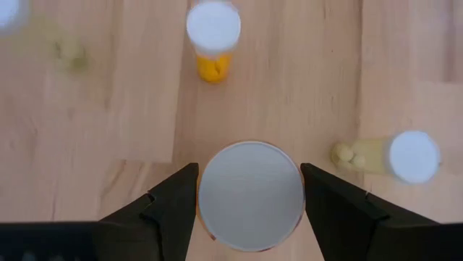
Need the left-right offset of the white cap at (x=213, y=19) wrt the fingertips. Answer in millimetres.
Should be 19mm left.
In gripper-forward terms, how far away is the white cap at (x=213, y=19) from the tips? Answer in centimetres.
Looks like 2.8cm.
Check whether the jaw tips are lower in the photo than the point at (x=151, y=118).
Yes.
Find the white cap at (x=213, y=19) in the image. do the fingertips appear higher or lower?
The fingertips are lower in the image.
